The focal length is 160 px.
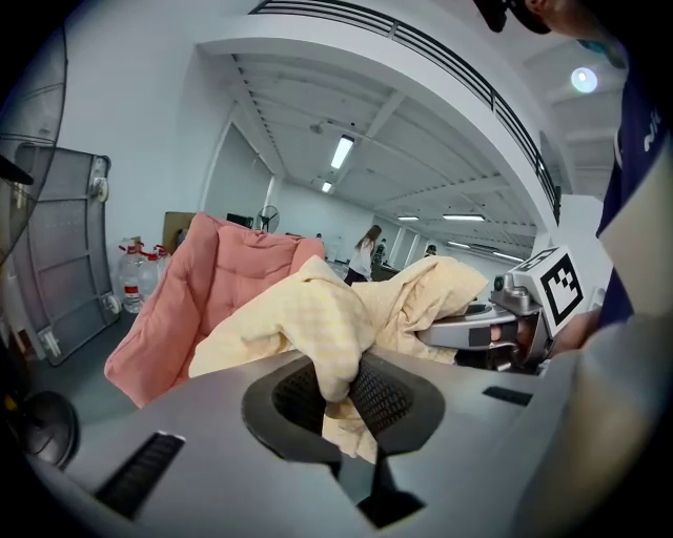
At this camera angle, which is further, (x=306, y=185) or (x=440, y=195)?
(x=306, y=185)

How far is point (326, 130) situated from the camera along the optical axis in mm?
2339

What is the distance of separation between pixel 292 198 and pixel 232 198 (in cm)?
291.9

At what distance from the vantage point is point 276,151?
3.64 metres

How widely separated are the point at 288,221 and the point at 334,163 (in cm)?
335.7

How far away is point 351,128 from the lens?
80.81 inches

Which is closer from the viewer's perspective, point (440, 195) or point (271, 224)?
point (440, 195)

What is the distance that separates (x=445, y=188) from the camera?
282.8 centimetres

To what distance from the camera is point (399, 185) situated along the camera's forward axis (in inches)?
148.92

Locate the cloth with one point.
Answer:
(317, 327)

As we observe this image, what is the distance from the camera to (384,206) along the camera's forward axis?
534.3 centimetres

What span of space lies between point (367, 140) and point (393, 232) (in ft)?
13.39

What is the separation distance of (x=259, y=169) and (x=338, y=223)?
10.453ft

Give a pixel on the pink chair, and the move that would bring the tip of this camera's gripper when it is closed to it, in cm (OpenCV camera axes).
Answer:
(196, 301), offset (-58.5, 8.3, 41.0)

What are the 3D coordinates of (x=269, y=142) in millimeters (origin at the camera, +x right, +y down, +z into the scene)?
(-1606, -3000, 3047)

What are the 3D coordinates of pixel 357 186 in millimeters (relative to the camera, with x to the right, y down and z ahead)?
(647, -2669, 4852)

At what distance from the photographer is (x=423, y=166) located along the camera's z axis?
2.40m

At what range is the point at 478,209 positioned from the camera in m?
2.83

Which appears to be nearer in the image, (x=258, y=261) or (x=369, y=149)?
(x=258, y=261)
